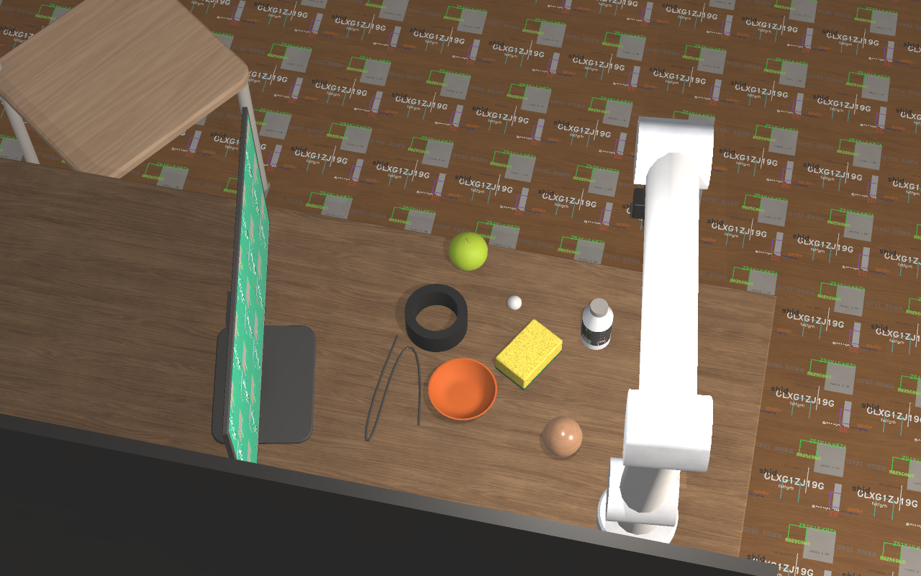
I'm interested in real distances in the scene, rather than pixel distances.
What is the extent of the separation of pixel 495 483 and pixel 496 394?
163mm

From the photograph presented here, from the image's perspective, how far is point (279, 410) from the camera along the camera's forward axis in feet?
9.950

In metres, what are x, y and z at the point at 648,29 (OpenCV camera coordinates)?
(0.475, -0.651, 4.552)

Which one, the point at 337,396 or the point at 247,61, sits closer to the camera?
the point at 337,396

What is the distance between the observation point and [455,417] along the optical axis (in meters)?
3.014

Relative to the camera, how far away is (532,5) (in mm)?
4593

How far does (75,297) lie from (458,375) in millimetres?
689

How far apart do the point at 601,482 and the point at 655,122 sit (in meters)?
0.668

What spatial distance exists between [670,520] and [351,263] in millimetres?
760

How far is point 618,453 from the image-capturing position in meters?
2.999

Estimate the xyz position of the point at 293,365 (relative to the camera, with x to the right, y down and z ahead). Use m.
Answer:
(-0.284, 0.132, 3.073)

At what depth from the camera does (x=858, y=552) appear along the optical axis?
387.2 cm

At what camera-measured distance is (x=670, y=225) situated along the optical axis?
98.92 inches

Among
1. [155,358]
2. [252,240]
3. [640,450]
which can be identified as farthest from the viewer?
[155,358]

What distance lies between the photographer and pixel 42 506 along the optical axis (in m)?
2.652

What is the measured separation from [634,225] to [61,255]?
1.559m

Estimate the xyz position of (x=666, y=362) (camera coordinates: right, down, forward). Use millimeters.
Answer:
(272, 98, 2377)

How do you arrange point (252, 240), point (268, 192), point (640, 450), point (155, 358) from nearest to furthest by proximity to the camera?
1. point (640, 450)
2. point (252, 240)
3. point (155, 358)
4. point (268, 192)

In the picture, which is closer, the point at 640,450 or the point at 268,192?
the point at 640,450

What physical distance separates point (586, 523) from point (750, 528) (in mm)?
1058

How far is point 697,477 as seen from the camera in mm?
2977

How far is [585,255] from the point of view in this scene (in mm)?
4234
